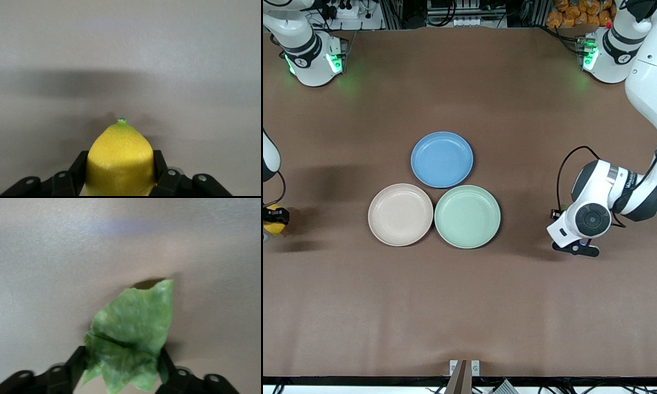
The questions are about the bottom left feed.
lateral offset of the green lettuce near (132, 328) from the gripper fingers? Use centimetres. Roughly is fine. The left-right offset of the green lettuce near (132, 328) with respect to the end effector is 1 centimetre to the right.
